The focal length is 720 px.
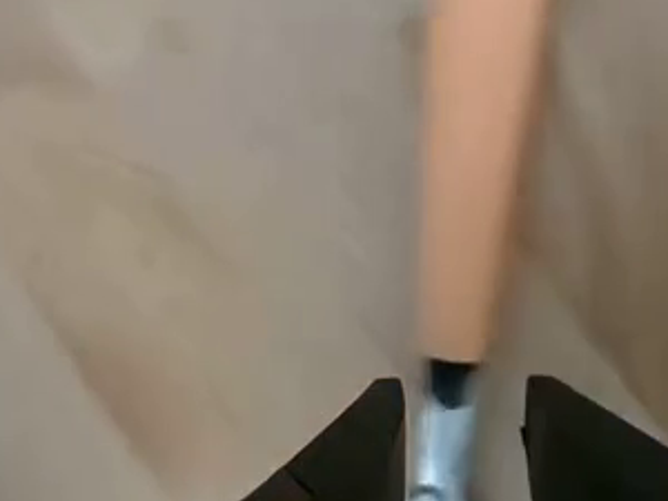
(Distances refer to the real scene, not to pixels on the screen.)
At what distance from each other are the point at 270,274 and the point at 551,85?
56 mm

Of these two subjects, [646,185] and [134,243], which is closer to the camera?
[646,185]

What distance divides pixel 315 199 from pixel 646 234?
52 mm

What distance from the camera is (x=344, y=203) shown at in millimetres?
119

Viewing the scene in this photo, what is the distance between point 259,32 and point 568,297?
0.214 feet

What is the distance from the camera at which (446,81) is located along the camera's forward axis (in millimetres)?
101

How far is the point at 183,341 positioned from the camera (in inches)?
5.42

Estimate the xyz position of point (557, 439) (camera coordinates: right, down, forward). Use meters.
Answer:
(0.028, 0.024, 0.087)

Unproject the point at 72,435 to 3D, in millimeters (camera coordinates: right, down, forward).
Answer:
(-54, 38, 154)

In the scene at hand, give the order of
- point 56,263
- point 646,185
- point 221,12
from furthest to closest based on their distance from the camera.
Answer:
1. point 56,263
2. point 221,12
3. point 646,185

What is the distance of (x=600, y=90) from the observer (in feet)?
0.32

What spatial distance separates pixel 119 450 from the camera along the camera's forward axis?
0.490 feet

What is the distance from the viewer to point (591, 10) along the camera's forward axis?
0.10m

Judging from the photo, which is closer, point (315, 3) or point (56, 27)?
point (315, 3)

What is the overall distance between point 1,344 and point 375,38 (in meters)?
0.10

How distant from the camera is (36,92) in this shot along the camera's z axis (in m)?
0.14

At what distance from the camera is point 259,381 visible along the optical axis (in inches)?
5.18

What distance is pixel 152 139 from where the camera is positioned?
0.13 meters

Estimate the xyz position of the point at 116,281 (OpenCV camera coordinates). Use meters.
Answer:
(-0.041, 0.006, 0.143)

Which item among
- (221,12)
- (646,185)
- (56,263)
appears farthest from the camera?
(56,263)

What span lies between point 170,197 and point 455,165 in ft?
0.18

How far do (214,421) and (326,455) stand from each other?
0.06 m

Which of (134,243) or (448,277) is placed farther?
(134,243)
